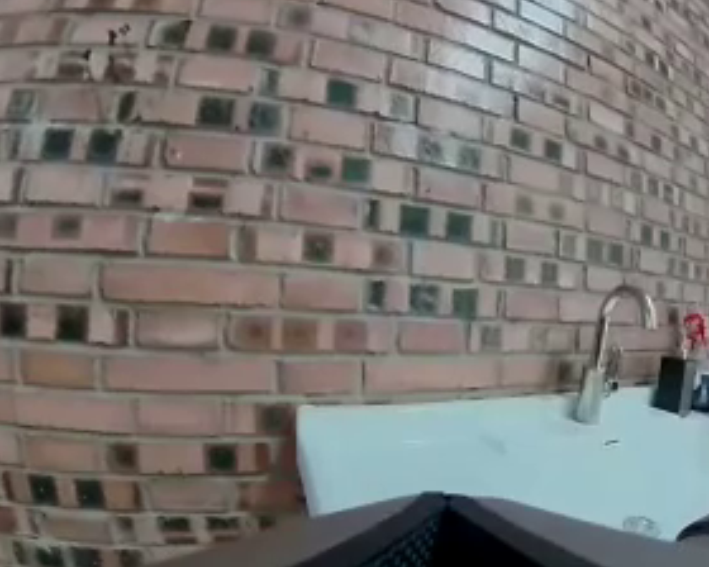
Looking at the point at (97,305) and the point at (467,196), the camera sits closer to the point at (97,305).
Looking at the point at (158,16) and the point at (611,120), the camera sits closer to the point at (158,16).
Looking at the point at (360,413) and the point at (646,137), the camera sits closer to the point at (360,413).
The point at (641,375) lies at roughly 27.1 inches from the camera.
